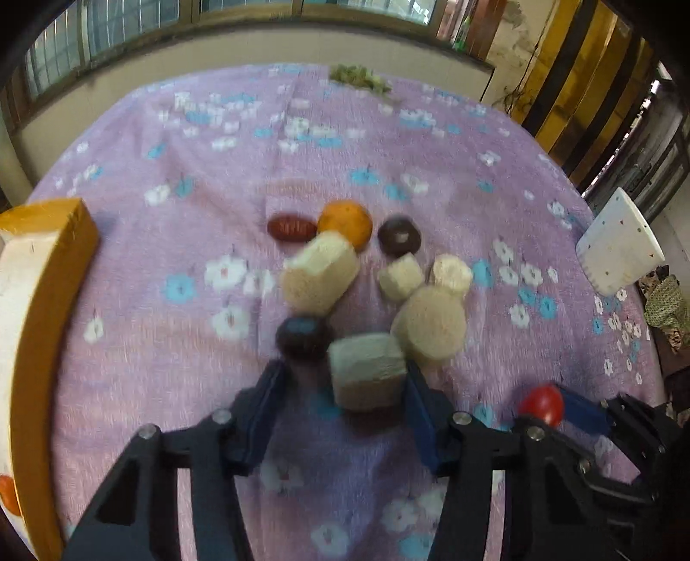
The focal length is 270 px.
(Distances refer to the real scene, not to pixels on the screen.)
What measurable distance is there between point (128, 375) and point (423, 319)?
0.517 ft

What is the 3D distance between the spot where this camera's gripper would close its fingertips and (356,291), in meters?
0.042

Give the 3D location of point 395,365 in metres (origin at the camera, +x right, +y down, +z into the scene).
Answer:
(0.022, 0.028, 0.103)

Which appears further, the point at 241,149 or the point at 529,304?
the point at 241,149

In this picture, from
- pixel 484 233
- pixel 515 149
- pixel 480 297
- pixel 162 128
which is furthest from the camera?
pixel 515 149

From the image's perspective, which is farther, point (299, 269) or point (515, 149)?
point (515, 149)

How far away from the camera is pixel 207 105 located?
253mm

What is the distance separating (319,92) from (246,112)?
121 mm

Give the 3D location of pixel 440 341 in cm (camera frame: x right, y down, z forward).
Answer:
(4.5, 2.0, 11.3)

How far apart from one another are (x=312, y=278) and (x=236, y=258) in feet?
0.192

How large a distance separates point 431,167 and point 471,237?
9.3 cm

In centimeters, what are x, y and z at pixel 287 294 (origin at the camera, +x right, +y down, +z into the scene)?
(-2.7, -0.2, 13.1)

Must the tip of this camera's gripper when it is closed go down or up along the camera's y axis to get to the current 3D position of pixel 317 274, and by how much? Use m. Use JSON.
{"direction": "up", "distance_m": 0.045}

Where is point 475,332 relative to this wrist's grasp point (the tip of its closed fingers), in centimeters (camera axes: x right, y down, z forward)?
(8.1, -1.3, 1.4)

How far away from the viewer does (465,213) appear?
198mm

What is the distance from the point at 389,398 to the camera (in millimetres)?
106

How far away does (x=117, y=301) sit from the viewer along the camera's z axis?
0.404 feet

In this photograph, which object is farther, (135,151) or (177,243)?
(135,151)

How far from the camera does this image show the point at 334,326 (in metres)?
0.136

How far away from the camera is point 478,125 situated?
13.30 inches

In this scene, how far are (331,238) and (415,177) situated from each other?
13.5 cm

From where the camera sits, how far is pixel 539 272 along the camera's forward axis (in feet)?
0.610

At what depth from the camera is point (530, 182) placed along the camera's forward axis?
26.9cm

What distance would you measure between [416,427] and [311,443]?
0.050 meters

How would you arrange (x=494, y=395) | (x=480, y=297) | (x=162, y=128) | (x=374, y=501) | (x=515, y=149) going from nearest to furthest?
(x=374, y=501), (x=494, y=395), (x=480, y=297), (x=162, y=128), (x=515, y=149)

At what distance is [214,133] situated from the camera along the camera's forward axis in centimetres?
21.6

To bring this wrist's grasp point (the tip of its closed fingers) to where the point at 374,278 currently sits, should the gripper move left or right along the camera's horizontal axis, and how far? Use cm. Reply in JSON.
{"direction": "right", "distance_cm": 2.0}
